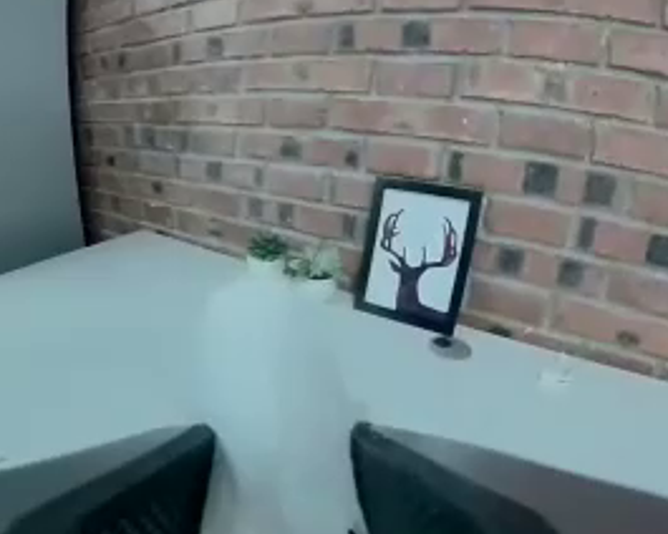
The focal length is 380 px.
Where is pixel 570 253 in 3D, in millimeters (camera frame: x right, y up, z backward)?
(317, 16, -480)

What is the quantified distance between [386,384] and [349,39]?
1.550 ft

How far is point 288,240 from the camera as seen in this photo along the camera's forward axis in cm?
67.4

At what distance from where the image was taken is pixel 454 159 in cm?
50.8

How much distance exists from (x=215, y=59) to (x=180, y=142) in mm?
189

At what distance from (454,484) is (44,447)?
38.7 cm

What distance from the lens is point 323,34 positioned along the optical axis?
1.703ft

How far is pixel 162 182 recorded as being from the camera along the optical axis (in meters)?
0.77

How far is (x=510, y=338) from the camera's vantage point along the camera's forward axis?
0.54 metres

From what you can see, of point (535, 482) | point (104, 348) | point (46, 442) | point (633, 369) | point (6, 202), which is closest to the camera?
point (535, 482)

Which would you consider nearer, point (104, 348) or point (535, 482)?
point (535, 482)

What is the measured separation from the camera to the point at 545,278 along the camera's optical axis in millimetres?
505

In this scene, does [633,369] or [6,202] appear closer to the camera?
[633,369]

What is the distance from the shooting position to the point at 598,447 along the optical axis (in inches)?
13.89

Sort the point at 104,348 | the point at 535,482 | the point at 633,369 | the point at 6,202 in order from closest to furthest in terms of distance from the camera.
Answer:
the point at 535,482 → the point at 104,348 → the point at 633,369 → the point at 6,202

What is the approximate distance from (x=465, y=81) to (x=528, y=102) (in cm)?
8.5

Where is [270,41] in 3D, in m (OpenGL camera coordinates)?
(-0.096, 0.367, -0.557)

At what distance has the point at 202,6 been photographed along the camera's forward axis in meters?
0.58

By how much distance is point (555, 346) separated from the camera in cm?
52.5

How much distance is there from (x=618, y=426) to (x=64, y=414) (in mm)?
604

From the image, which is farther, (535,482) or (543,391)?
(543,391)

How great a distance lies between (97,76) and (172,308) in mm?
668

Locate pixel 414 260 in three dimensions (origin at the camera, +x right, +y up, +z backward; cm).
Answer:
(11.5, 0.8, -54.3)
